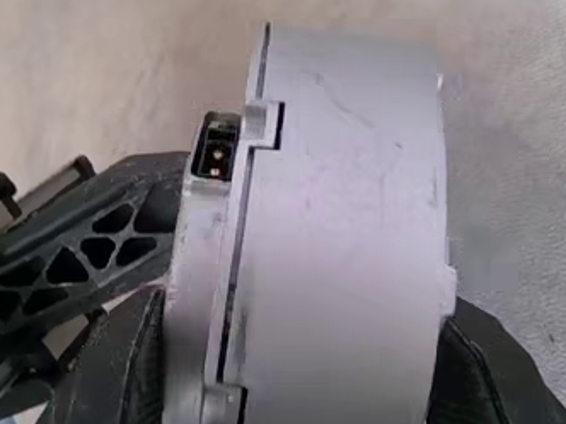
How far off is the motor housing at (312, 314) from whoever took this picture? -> Estimated at 3 inches.
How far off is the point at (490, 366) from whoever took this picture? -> Estimated at 3 inches.
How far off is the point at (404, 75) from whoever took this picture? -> Estimated at 4 inches.
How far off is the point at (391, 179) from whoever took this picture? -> Estimated at 3 inches.
